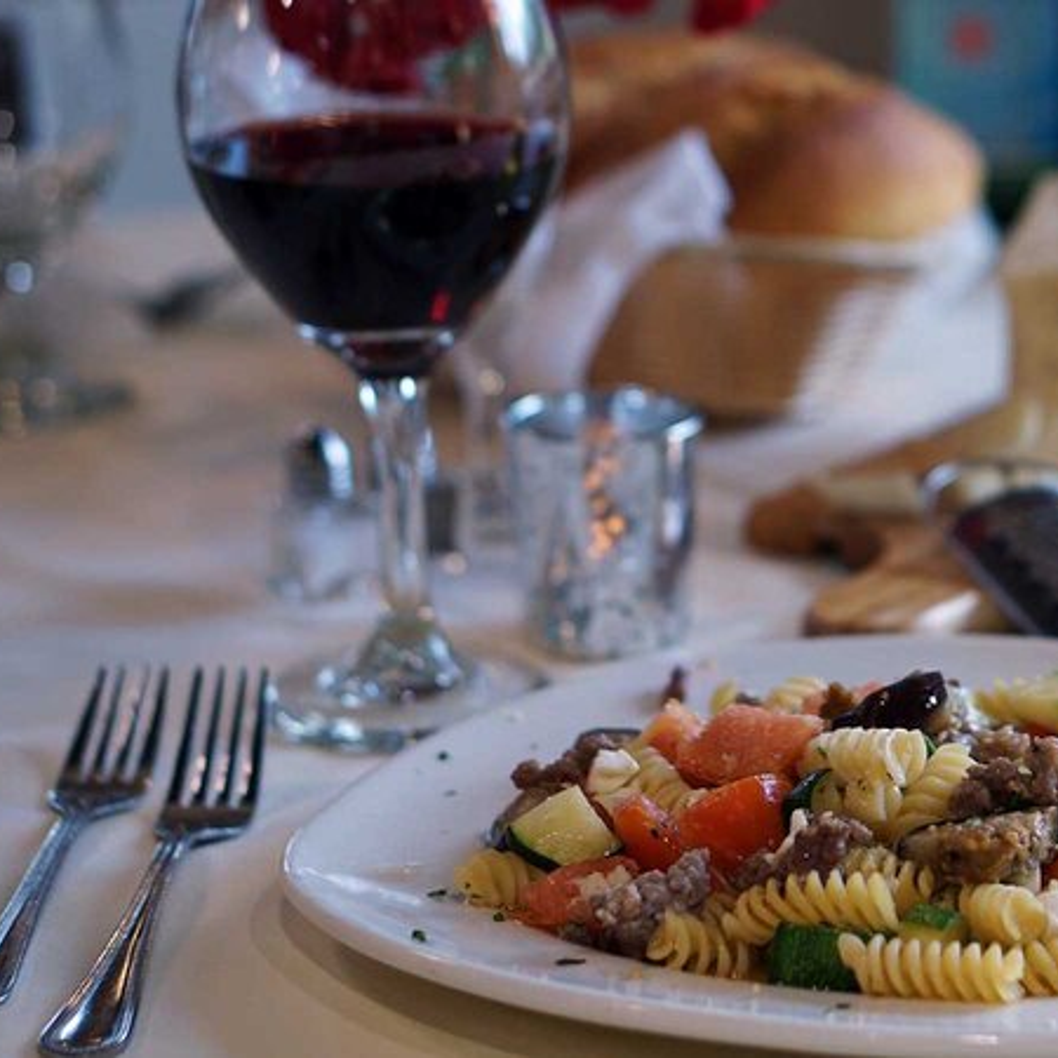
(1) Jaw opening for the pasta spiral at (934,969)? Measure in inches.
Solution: 0.6 inches
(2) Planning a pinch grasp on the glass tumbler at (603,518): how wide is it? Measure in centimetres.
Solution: 5.9 centimetres
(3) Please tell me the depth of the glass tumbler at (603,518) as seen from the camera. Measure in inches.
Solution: 40.4 inches
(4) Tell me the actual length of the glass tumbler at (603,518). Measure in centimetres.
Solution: 8.7 centimetres
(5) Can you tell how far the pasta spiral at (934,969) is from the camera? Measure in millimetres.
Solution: 794 millimetres
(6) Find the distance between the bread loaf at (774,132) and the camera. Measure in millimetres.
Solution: 1359 millimetres
